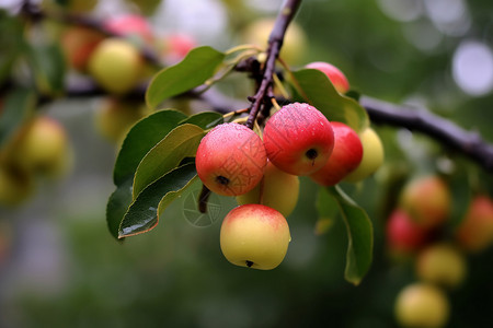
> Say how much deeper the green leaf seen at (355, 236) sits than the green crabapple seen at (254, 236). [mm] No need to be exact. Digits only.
64
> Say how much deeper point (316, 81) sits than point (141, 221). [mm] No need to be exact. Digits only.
52
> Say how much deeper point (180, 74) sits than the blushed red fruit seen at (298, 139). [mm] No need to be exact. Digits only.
73
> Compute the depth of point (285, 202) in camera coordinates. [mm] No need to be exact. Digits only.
348
